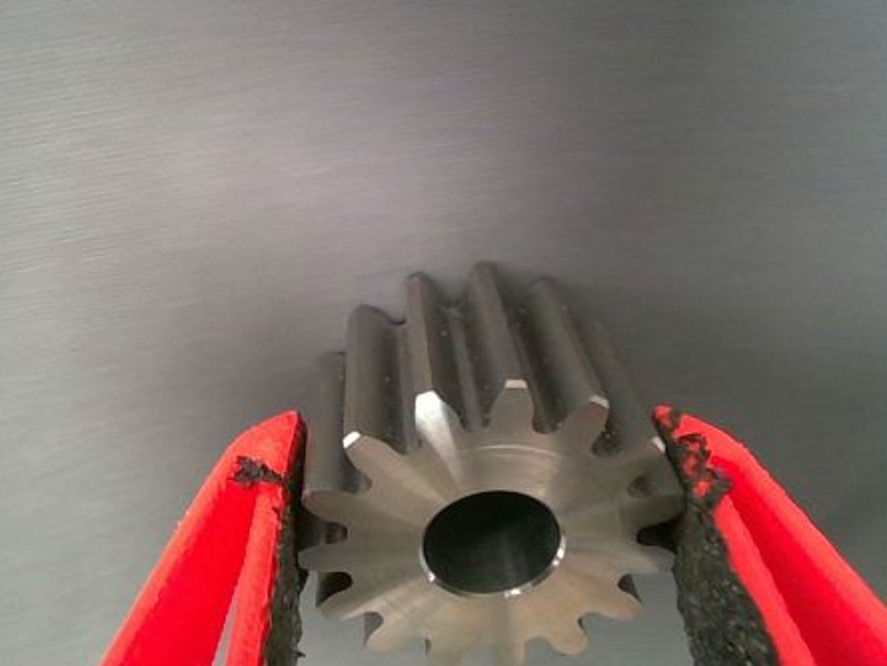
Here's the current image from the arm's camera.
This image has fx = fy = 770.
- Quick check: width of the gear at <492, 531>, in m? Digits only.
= 0.039
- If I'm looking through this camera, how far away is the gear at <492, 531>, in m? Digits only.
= 0.089
